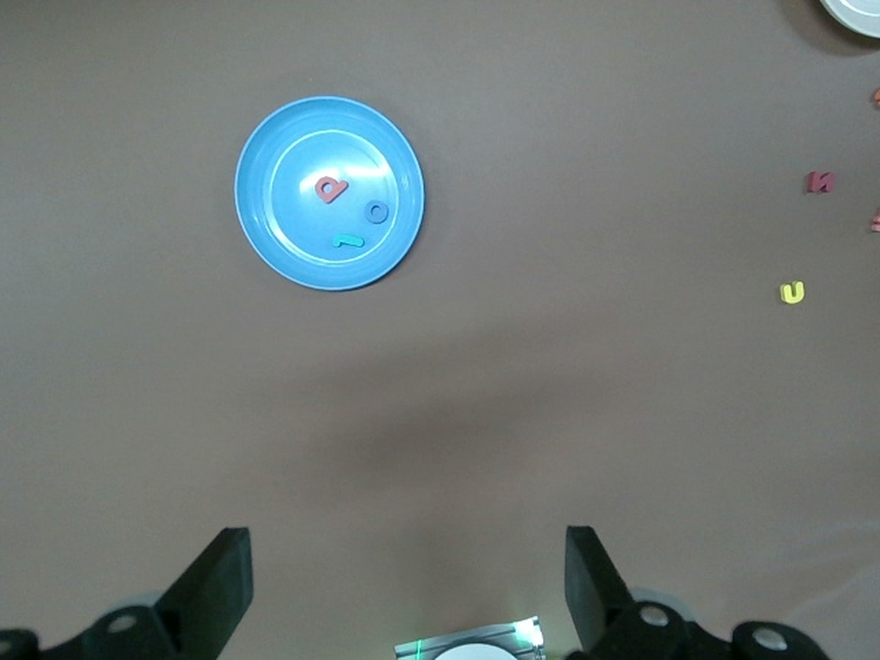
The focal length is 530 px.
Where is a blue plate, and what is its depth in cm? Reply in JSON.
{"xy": [327, 175], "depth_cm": 57.2}
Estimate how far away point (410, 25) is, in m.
0.55
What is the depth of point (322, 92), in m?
0.56
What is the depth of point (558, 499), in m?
0.67
